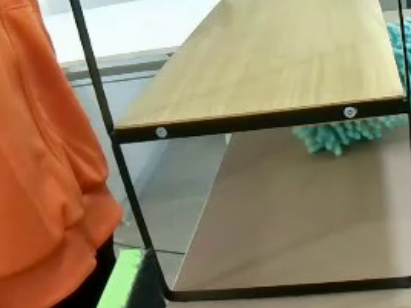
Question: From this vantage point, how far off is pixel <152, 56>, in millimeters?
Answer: 1187

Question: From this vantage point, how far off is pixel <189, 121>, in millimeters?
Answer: 368

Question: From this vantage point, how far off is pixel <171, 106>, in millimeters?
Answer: 395

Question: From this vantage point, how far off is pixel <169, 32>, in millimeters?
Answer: 1275

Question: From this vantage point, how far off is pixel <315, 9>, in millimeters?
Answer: 550

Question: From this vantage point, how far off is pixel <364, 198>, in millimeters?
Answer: 523

